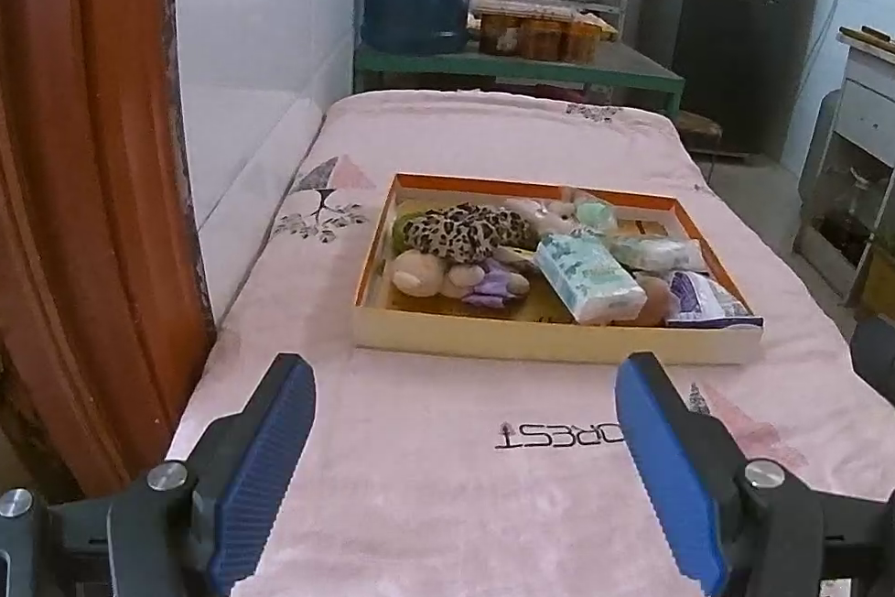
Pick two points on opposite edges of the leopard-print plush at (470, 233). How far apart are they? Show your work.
Real size ≈ 12.2 cm
Endpoints: (394, 233), (539, 233)
Size in the image = 539 - 394 = 145 px
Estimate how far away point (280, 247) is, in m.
0.486
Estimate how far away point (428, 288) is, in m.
0.408
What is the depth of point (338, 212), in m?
0.549
